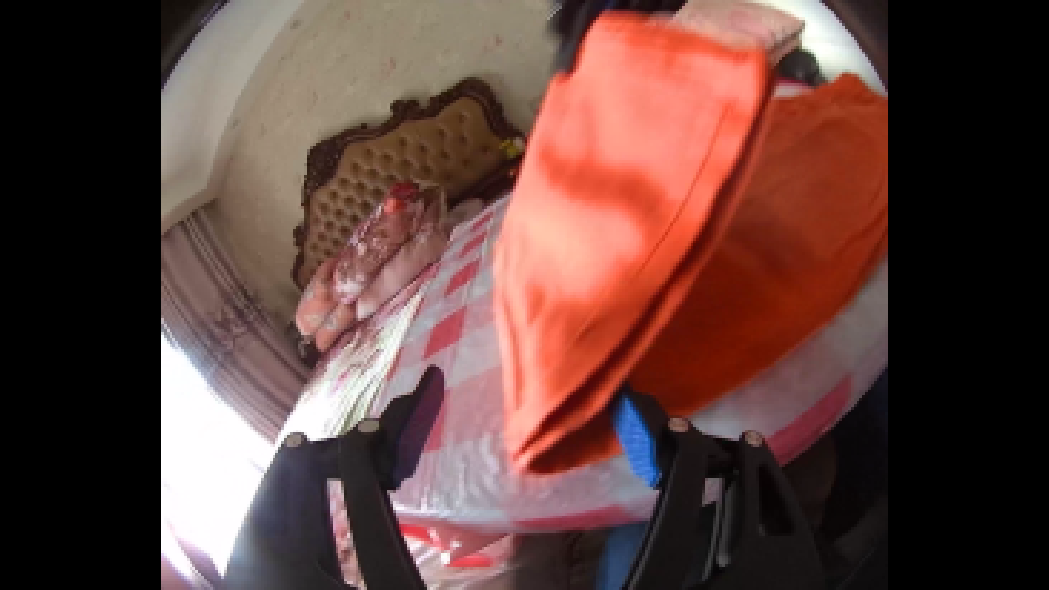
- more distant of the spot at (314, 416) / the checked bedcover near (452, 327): spot at (314, 416)
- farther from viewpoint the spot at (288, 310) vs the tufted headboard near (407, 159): spot at (288, 310)
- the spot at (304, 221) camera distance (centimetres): 158
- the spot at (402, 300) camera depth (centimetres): 108
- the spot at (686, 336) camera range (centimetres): 11
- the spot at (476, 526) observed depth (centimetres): 12
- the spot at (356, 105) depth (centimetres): 121
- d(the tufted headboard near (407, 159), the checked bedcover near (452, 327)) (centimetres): 152
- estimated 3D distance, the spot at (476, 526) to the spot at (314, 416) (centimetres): 112
